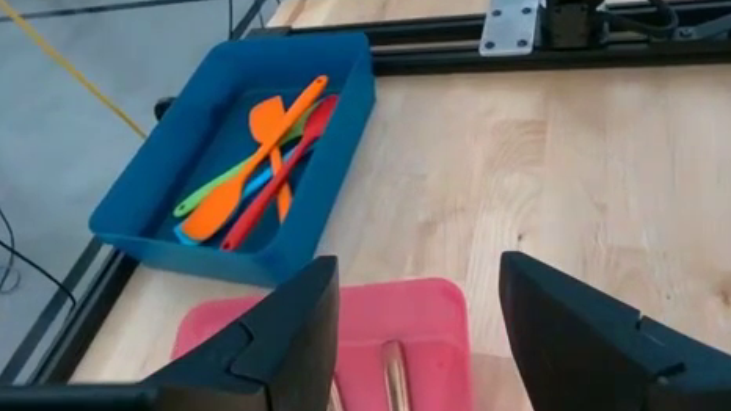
[request] In terms of distance from the camera, does the pink tray at x=411, y=311 exceed point x=512, y=110? Yes or no?
[reply] No
[request] How far does the camera sit from point x=483, y=181? In cm, please.
[reply] Around 42.1 cm
[request] If I'm looking through this camera, how far away is point x=297, y=69? In cm, please.
[reply] Around 53.9 cm
[request] farther from camera: point x=461, y=193 or point x=338, y=83?
[reply] Point x=338, y=83
[request] Distance of point x=297, y=69 relative to point x=461, y=193? In cm, please.
[reply] Around 23.6 cm
[request] From where this photo was taken, how far away is point x=590, y=112? In cm, please.
[reply] Around 43.4 cm
[request] 20 cm — is point x=541, y=40 closer than that to the camera? Yes or no?
[reply] No
